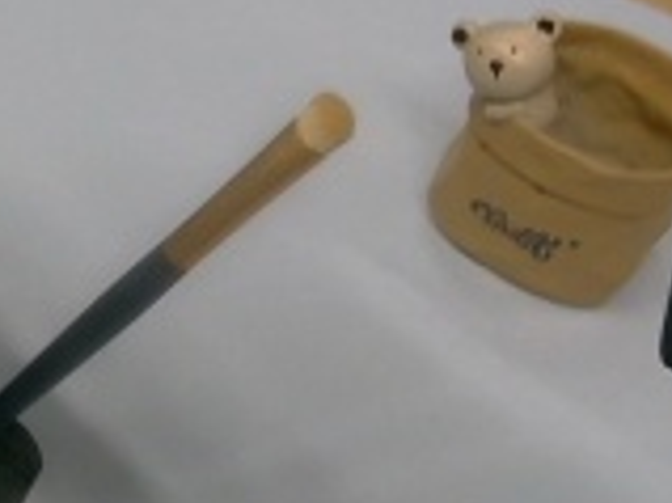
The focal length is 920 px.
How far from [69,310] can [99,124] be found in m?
0.096

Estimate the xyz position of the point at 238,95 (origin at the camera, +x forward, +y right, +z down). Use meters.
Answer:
(0.411, -0.044, -0.071)

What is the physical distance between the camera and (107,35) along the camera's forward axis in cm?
43.1

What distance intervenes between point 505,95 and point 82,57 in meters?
0.217

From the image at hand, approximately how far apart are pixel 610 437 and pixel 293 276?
0.396ft

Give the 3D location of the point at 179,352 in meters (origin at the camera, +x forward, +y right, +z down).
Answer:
(0.333, -0.057, 0.037)

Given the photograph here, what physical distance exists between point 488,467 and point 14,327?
17.3 cm

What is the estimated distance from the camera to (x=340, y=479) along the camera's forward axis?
312 mm

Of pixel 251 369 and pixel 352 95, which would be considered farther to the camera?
pixel 352 95

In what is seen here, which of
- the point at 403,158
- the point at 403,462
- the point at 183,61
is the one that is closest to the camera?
the point at 403,462

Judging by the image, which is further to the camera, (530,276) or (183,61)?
(183,61)

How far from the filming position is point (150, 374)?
0.328 meters

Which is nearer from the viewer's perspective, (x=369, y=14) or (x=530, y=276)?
(x=530, y=276)

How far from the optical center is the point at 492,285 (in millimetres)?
360

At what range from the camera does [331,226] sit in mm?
372

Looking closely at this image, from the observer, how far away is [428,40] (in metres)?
0.441

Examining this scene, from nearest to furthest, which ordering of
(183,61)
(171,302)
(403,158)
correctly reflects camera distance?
(171,302) < (403,158) < (183,61)

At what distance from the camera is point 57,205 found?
368 millimetres

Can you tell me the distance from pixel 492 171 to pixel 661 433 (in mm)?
102

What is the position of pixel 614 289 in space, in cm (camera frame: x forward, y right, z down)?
(34.5, 9.6, 1.2)

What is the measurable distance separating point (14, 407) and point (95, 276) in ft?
0.527

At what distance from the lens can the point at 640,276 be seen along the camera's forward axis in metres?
0.367

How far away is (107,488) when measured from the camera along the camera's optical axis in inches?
11.91
